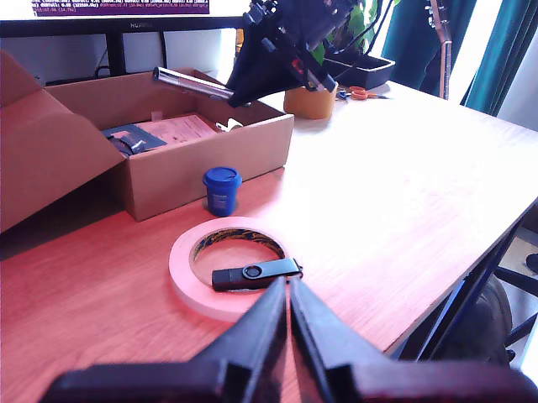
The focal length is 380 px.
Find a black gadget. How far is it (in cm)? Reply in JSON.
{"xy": [255, 272], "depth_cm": 29.1}
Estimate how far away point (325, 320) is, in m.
0.098
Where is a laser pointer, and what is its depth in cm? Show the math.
Position in the image: (190, 81)
Edges: (153, 72), (232, 95)
Apparent size = √((232 - 153)² + (95 - 72)²) = 82 px
Actual size ≈ 8.3 cm
Distance from the camera = focal length · actual size / apparent size = 380 · 8.3 / 82 = 38.5 cm
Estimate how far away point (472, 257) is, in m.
0.374
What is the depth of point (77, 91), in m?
0.461
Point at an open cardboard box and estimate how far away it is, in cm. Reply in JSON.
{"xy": [209, 156], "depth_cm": 37.6}
